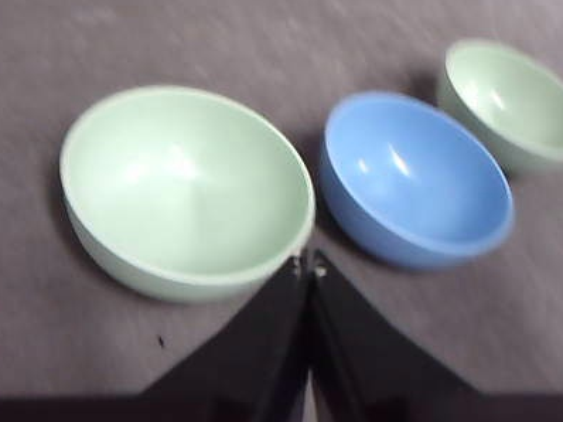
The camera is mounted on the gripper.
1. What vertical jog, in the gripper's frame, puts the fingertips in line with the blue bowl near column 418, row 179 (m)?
0.13 m down
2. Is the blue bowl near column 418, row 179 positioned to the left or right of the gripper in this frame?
right
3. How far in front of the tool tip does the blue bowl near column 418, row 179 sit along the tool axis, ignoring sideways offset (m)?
about 0.34 m
